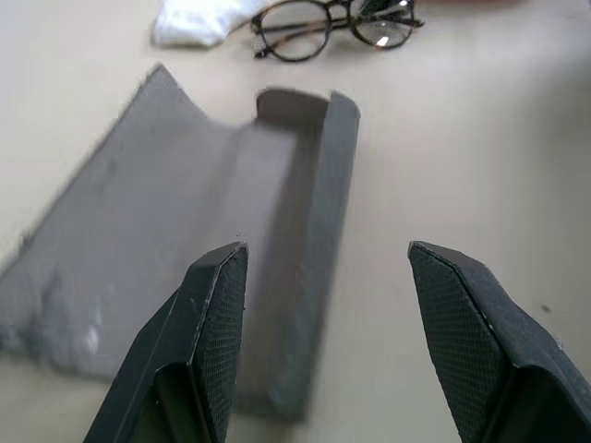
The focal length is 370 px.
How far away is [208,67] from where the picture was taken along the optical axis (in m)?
0.24

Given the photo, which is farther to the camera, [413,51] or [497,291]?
[413,51]

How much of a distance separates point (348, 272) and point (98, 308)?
0.320 ft

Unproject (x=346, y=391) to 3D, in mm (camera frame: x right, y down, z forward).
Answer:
(15, 51, 109)

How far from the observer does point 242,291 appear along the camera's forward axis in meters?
0.11

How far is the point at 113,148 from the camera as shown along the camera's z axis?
192 mm

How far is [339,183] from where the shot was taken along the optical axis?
14.9 centimetres

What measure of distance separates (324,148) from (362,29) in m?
0.14

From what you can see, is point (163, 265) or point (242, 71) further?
point (242, 71)

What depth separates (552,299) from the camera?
12.6 centimetres

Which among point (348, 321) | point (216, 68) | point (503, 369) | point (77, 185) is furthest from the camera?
point (216, 68)

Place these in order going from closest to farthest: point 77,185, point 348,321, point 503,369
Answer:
point 503,369 < point 348,321 < point 77,185

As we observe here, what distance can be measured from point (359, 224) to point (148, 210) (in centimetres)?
9.7

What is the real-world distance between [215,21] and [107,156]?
0.484 ft

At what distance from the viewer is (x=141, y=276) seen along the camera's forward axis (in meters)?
0.15

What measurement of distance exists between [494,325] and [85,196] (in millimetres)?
177

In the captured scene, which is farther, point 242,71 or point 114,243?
point 242,71

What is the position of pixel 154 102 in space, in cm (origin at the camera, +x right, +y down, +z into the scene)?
(-8.3, -7.0, 21.4)

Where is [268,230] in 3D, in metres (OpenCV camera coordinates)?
(-0.013, 0.004, 0.166)

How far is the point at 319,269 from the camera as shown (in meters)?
0.12

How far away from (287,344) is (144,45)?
10.01 inches

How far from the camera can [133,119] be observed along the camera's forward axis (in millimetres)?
205

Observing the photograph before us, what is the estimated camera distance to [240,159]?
0.635ft
